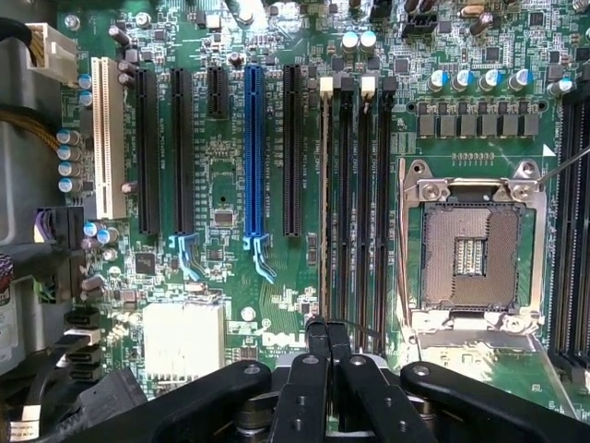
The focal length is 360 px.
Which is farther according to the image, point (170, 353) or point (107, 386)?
point (170, 353)

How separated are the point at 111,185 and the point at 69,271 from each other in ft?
0.180

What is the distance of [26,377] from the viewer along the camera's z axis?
0.209m

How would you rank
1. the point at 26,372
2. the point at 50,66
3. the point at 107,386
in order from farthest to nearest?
the point at 26,372 → the point at 50,66 → the point at 107,386

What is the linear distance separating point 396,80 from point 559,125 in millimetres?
87

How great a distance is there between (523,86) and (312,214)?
124 millimetres

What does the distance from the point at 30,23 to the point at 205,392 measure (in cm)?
22.1

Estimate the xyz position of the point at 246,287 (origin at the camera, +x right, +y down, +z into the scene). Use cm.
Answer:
(-2.7, 3.5, 20.7)

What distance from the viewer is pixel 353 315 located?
0.200 meters

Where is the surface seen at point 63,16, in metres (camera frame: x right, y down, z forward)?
(-0.131, -0.118, 0.203)

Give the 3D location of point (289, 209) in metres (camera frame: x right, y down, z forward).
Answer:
(-0.003, -0.008, 0.196)

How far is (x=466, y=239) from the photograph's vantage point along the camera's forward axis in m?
0.193

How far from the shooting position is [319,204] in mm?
198

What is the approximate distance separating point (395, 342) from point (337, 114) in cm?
12.8

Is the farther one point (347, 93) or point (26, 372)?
point (26, 372)

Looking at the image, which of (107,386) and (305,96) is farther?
(305,96)

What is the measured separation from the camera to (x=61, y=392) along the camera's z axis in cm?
20.2

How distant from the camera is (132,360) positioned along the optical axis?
217 mm

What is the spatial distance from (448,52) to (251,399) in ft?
0.618

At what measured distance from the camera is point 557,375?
19.2cm

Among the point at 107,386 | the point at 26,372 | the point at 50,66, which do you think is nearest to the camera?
the point at 107,386

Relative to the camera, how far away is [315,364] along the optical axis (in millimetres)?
107

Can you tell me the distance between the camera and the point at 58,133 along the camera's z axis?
0.200 meters
